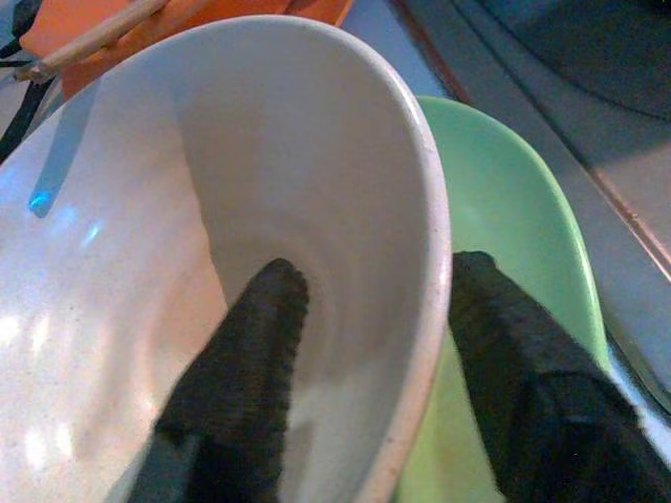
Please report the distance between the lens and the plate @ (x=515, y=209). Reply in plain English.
The distance from the camera to the plate @ (x=515, y=209) is 13.1 centimetres.
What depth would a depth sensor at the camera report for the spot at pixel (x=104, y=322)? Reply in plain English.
Along the camera's viewing axis, the spot at pixel (x=104, y=322) is 14.9 centimetres out.
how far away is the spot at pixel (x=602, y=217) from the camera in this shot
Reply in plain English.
From the viewpoint of this photo, the spot at pixel (x=602, y=217) is 12.8 centimetres away.
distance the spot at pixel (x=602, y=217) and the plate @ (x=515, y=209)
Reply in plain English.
The Euclidean distance from the spot at pixel (x=602, y=217) to the plate @ (x=515, y=209) measures 2.6 centimetres.
